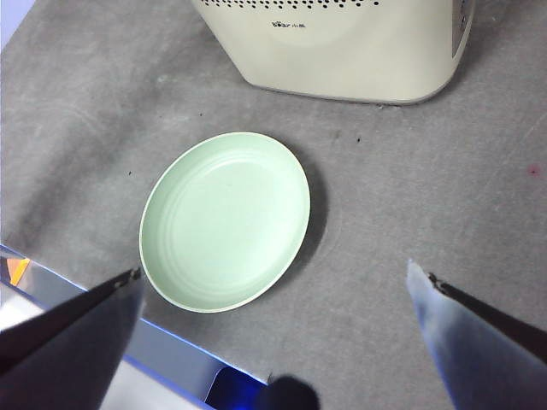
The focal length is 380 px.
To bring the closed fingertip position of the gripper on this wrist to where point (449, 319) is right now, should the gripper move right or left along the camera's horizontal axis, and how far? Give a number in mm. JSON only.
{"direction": "right", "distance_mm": 47}

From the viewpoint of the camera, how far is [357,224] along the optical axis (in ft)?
1.21

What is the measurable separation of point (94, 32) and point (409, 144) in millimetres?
577

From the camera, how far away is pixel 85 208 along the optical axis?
51.2 centimetres

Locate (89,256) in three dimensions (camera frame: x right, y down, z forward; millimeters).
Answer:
(-236, 66, 479)

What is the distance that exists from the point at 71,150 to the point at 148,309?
0.953 feet

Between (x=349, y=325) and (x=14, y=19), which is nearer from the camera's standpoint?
(x=349, y=325)

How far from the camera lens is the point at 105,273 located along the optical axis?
460 millimetres

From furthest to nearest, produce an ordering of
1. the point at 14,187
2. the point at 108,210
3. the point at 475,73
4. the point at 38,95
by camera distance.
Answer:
the point at 38,95 → the point at 14,187 → the point at 108,210 → the point at 475,73

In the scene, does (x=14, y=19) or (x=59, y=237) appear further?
(x=14, y=19)

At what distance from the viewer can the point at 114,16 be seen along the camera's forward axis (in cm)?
65.9

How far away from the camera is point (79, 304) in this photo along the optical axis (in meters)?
0.10

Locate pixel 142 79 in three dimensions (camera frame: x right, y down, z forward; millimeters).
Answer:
(-203, -182, 569)

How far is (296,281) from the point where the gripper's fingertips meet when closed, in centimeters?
24.2

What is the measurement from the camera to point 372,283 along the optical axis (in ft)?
1.13

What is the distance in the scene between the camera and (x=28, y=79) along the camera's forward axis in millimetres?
684

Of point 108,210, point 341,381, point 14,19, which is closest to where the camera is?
point 341,381

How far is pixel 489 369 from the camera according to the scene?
0.305 feet

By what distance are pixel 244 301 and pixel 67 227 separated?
30.0 cm

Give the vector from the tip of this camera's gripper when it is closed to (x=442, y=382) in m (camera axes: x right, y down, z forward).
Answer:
(0.125, 0.112, 0.165)

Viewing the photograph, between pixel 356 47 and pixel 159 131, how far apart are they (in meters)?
0.30

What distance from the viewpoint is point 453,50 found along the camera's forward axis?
341 millimetres

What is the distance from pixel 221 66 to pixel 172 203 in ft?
0.67

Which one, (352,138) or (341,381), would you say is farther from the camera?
(352,138)

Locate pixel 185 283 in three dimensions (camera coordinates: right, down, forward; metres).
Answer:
(-0.099, 0.083, 0.403)

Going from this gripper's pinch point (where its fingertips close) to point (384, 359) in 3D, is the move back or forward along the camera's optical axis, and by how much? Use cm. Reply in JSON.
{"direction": "forward", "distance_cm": 18.5}

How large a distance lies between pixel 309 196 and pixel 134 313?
291 mm
